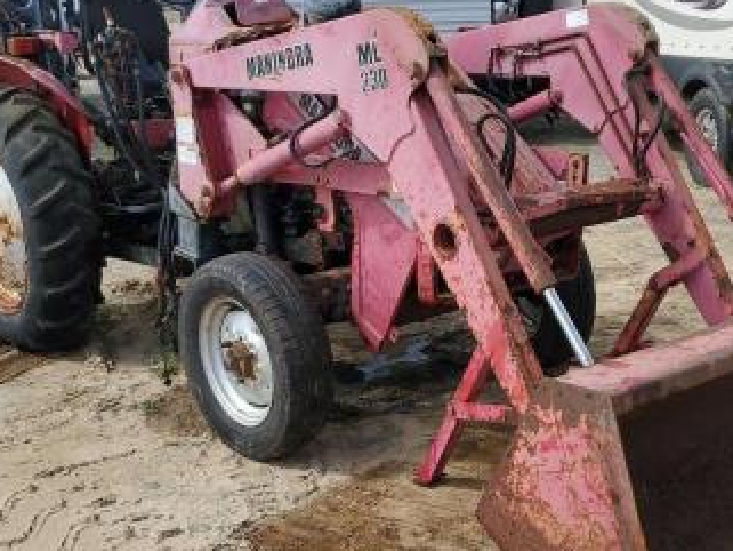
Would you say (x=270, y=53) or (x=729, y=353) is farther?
(x=270, y=53)

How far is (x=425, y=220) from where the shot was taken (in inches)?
122

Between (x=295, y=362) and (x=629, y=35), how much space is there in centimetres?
154

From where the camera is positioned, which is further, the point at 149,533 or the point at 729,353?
the point at 149,533

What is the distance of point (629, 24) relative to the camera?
3688 millimetres

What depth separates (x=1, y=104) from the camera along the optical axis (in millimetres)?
4901

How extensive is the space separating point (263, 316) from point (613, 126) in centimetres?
132

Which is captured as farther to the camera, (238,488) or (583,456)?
(238,488)

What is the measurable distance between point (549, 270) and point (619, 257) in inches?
148

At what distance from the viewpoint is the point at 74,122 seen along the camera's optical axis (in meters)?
4.96

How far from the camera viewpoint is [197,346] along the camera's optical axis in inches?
156

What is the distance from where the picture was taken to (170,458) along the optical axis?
3992mm

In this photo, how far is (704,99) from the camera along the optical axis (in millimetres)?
8542

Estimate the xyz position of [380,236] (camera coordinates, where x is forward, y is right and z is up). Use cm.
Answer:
(369, 5, 13)

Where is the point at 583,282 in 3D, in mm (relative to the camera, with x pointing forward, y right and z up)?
(4308, 844, -27)

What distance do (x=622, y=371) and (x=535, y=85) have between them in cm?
222

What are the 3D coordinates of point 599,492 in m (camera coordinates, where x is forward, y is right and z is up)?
(2.46, 0.52, -0.48)

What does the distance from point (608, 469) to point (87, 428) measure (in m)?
2.44

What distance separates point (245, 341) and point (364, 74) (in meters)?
1.05

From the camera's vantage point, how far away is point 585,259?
433cm

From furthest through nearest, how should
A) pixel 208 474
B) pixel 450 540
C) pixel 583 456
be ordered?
1. pixel 208 474
2. pixel 450 540
3. pixel 583 456

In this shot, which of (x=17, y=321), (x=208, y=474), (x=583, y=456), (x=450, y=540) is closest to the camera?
(x=583, y=456)

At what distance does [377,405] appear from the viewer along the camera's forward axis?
430cm
